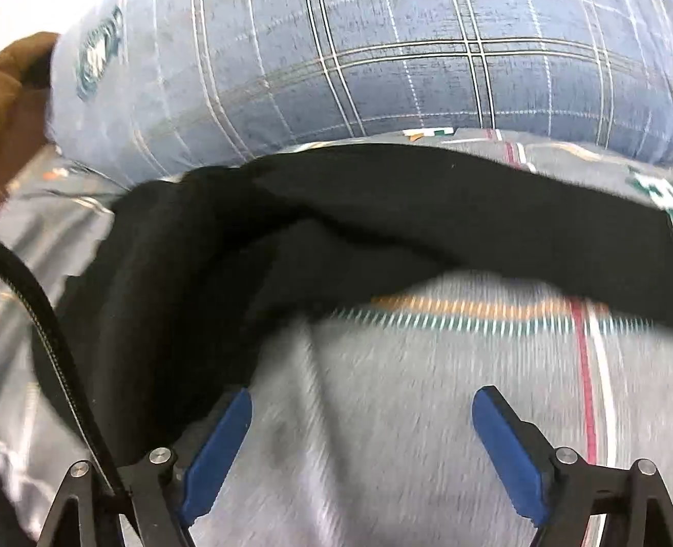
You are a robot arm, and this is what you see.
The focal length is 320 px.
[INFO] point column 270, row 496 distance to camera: 10.3 centimetres
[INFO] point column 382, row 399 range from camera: 12.0 centimetres
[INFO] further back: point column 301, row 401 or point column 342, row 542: Point column 301, row 401
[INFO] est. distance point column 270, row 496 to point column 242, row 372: 6.1 centimetres
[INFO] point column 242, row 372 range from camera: 14.3 centimetres
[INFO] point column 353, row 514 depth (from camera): 9.2 centimetres
